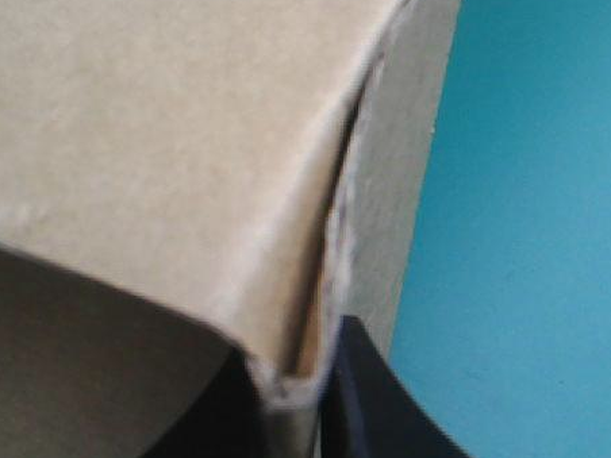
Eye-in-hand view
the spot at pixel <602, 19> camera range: 358 millimetres
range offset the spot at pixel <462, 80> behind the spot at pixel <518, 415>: 83 millimetres
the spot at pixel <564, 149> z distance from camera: 318 millimetres
